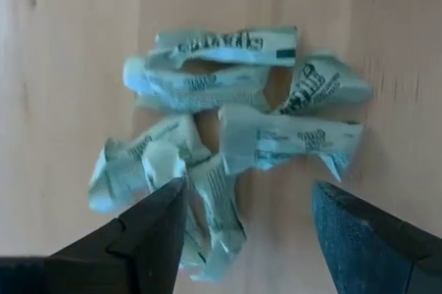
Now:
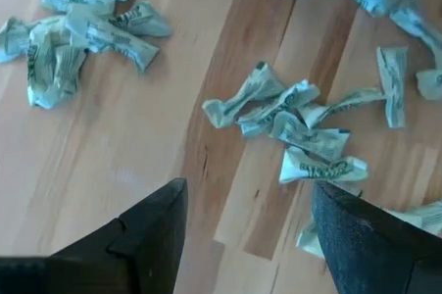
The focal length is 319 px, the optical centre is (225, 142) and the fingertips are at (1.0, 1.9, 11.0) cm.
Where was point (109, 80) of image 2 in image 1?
[286, 201]
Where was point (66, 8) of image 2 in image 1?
[187, 104]
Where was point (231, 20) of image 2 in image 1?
out of view
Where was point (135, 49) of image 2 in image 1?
[337, 148]
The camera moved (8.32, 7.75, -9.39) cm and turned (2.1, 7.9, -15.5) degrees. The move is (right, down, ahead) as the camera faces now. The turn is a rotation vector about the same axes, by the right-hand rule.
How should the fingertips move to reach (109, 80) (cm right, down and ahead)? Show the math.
In image 1: (286, 201)
Lens distortion: small
Corrected for the turn = (286, 201) rotated by (-2.1, -7.9, 15.5) degrees = (223, 220)
Parallax in y = 220 - 80 = 140 px
Pixels from centre = 220 - 142 = 78 px
Depth = (focal length × move down - pixels from centre × move ahead) / parallax = (319 × 7.75 - 78 × (-9.39)) / 140 = (2472.25 - (-732.42)) / 140 = 3204.67 / 140 = 22.9 cm
Right of the camera = (x - centre x) × depth / focal length = (109 - 225) × 22.9 / 319 = -8.3 cm
Down from the camera = (y - centre y) × depth / focal length = (80 - 142) × 22.9 / 319 = -4.5 cm
Offset = (right, down, depth) - fingertips = (-8.3, -4.5, 22.9) - (1.0, 1.9, 11.0) = (-9.3, -6.4, 11.9) cm
Between the fingers? no
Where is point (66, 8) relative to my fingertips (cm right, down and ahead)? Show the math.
In image 1: (187, 104)
Lens distortion: small
Corrected for the turn = (187, 104) rotated by (-2.1, -7.9, 15.5) degrees = (153, 100)
Parallax in y = 100 - 8 = 92 px
Pixels from centre = 100 - 142 = -42 px
Depth = (focal length × move down - pixels from centre × move ahead) / parallax = (319 × 7.75 - (-42) × (-9.39)) / 92 = (2472.25 - 394.38) / 92 = 2077.87 / 92 = 22.6 cm
Right of the camera ≈ -11.5 cm
Down from the camera ≈ -9.7 cm
Offset = (right, down, depth) - fingertips = (-11.5, -9.7, 22.6) - (1.0, 1.9, 11.0) = (-12.5, -11.6, 11.6) cm
Between the fingers? no
